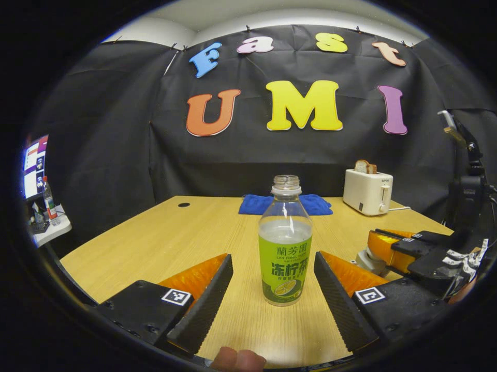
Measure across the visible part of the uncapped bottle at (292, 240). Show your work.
Actual size ≈ 5.3 cm
Edge pixels: (258, 240), (311, 240)
Size in pixels = 311 - 258 = 53 px
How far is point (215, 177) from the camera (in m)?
0.71
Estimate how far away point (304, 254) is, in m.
0.15
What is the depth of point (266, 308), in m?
0.17
